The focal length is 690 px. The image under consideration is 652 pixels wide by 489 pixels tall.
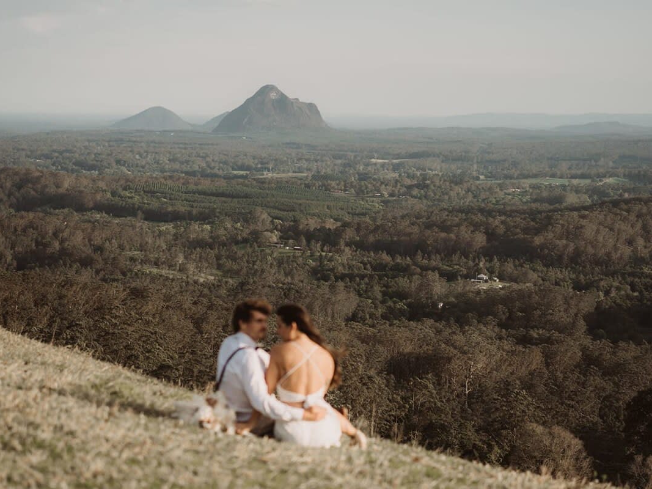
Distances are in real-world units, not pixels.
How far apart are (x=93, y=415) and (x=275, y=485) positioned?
248cm

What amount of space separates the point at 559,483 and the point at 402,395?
24150 millimetres

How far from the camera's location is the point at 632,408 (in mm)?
27359

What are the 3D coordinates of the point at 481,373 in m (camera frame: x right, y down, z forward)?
(9.01, 7.48, 39.95)

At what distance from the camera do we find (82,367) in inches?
449

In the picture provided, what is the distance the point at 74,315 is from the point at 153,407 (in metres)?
28.0

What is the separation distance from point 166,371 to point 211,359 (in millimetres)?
3771

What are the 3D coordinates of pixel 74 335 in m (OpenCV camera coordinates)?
(-11.04, 4.01, 30.27)

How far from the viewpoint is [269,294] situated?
73.4 m

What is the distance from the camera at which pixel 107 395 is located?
355 inches

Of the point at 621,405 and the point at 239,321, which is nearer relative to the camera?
the point at 239,321

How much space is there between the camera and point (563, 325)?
64.9 m

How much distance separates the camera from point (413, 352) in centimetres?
4394

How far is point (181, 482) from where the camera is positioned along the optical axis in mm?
6060

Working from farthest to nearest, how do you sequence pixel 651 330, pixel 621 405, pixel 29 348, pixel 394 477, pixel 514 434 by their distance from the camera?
pixel 651 330, pixel 621 405, pixel 514 434, pixel 29 348, pixel 394 477

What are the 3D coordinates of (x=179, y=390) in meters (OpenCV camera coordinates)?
(-2.33, 2.33, 11.00)

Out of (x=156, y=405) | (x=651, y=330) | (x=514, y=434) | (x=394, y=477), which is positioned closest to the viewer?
(x=394, y=477)

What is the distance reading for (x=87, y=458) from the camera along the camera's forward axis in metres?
6.31

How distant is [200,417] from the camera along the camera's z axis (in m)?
7.83

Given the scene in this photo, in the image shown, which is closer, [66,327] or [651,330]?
[66,327]

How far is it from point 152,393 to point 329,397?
1858cm

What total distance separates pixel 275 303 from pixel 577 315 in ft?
98.9

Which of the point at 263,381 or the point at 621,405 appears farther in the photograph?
the point at 621,405
